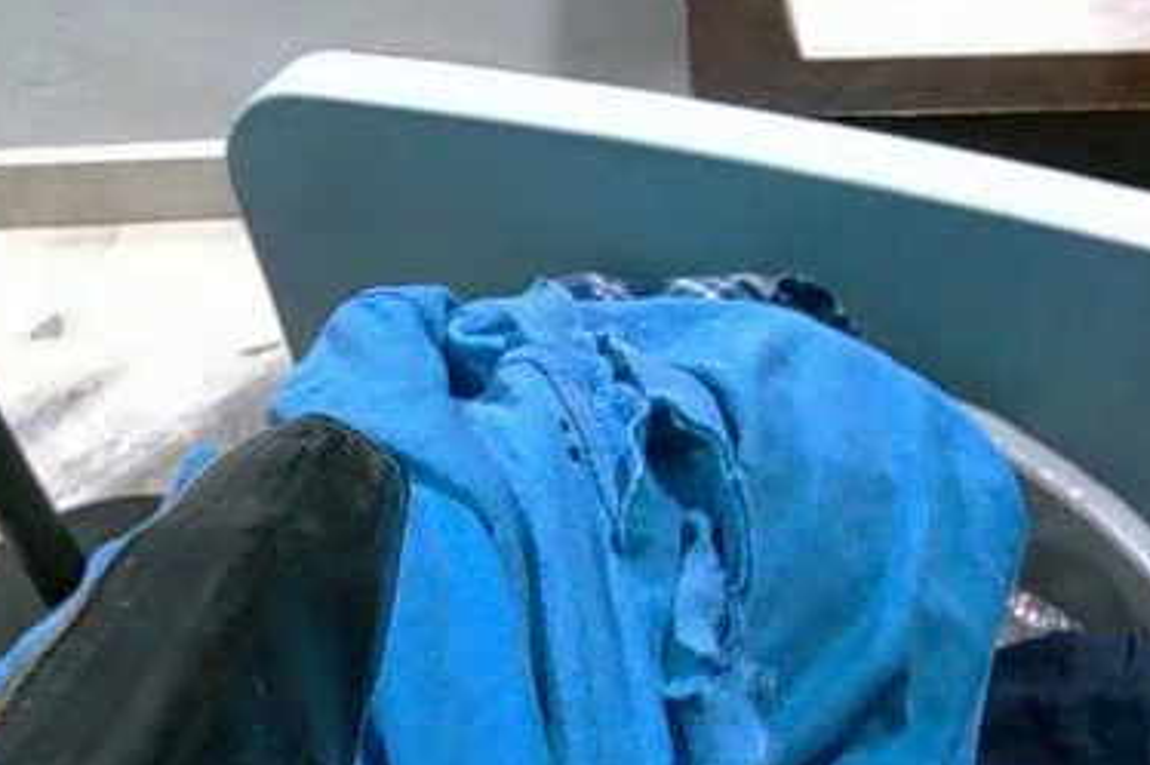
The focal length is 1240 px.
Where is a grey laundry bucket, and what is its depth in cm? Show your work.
Location: (1102, 563)
Edge pixels: (1045, 598), (1119, 499)
Span in the image = √((1119 − 1045)² + (598 − 499)²) = 124 px
Physical span ≈ 3.5 cm
Distance from the camera = focal length × physical span / span in the image = 1240 × 3.5 / 124 = 35.0 cm
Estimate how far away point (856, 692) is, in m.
0.26
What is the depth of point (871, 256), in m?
0.37
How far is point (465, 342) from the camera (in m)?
0.31
